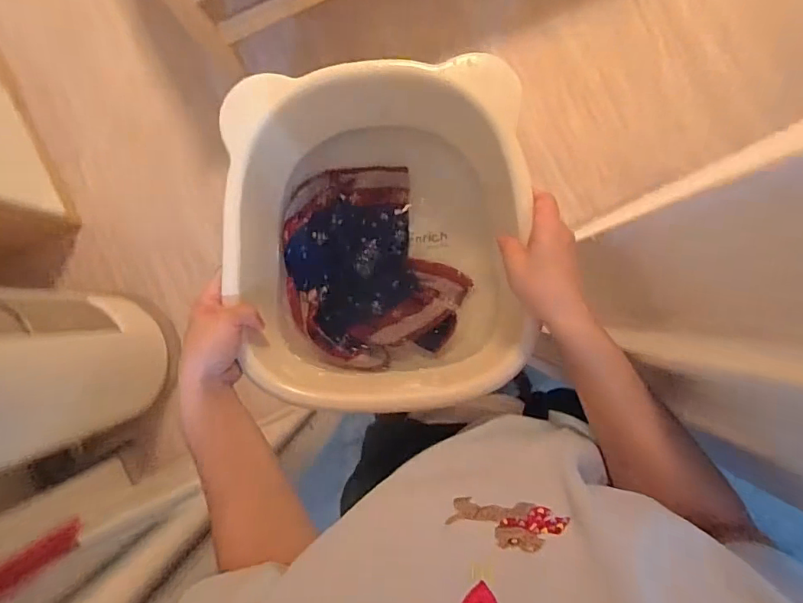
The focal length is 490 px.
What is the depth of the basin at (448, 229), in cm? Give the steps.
Endpoints: (372, 60), (372, 413)
True span ≈ 38.5 cm
Span in pixels = 413 - 60 = 353 px
Depth = focal length · true span / span in pixels = 490 · 38.5 / 353 = 53.4 cm
